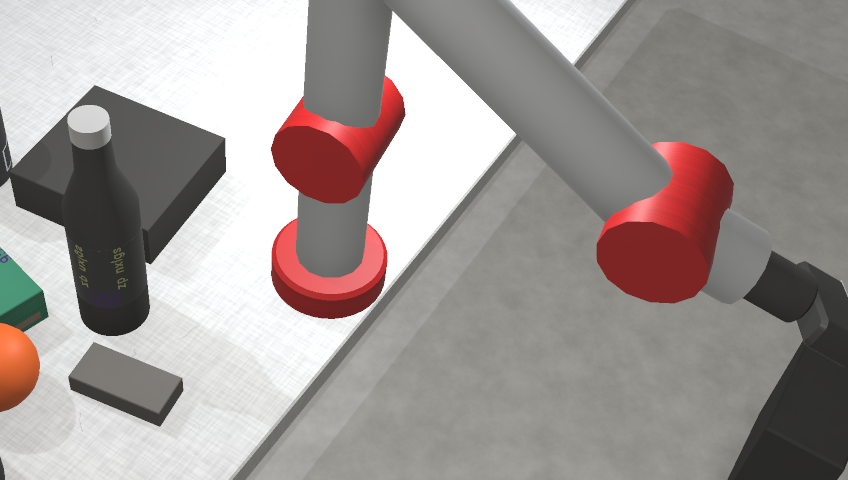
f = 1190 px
Between the bottle at (103, 230) and point (10, 337), how far is it? 11.7 cm
Camera distance of the box at (145, 156)? 110.9 cm
From the block at (126, 384), how far is the box at (145, 156)? 23.6 cm
Depth of the block at (126, 384) from the viewer? 97.9 cm
How far away does point (743, 317) sit from the point where this was shot? 233.4 cm
What's the camera's distance to the bottle at (103, 230)? 92.9 cm
Am I right that point (10, 337) is closer to the camera than point (169, 144), or not? yes
